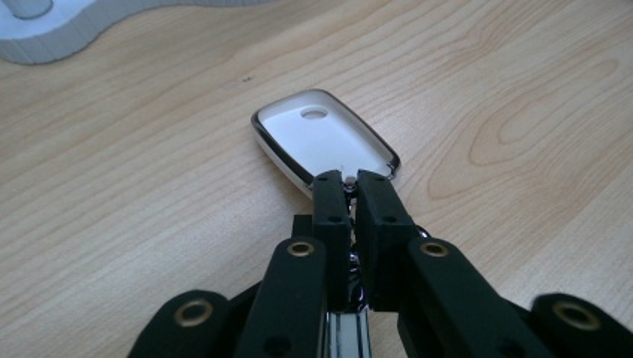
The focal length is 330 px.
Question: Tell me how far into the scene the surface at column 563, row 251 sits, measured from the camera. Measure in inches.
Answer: ~7.2 inches

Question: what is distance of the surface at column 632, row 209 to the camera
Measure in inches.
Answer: ~7.8 inches

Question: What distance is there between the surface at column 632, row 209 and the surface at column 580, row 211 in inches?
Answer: ~1.3 inches

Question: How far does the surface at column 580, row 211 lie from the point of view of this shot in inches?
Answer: ~7.8 inches

